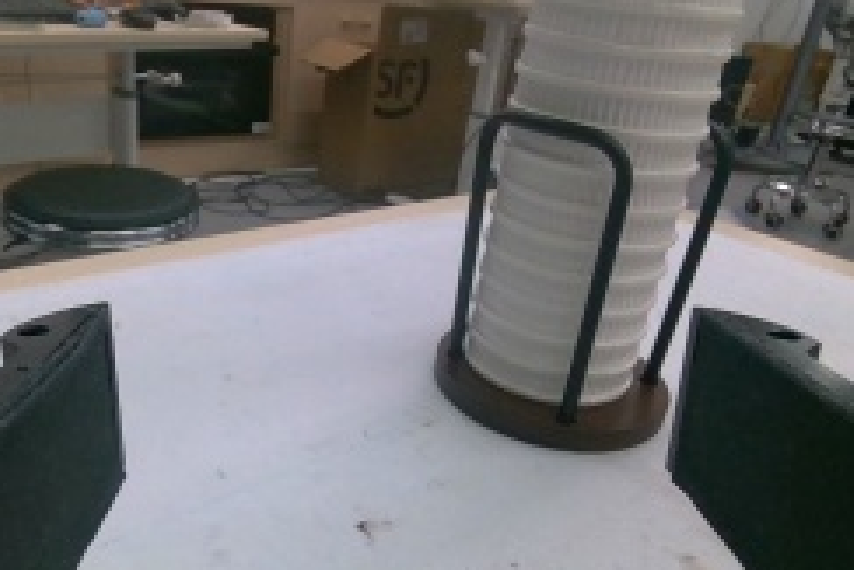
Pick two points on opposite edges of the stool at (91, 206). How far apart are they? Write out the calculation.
Actual span: about 29.3 cm
Opposite edges: (5, 206), (197, 206)
Span in the image = 197 - 5 = 192 px
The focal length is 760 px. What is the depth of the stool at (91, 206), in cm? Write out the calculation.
Distance = focal length * actual span / span in the image = 760 * 29.3 / 192 = 116.0 cm
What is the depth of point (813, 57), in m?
3.662
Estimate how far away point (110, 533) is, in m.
0.249
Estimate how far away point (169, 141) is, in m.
2.666
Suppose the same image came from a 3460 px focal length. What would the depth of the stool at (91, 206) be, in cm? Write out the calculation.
Distance = focal length * actual span / span in the image = 3460 * 29.3 / 192 = 528.0 cm
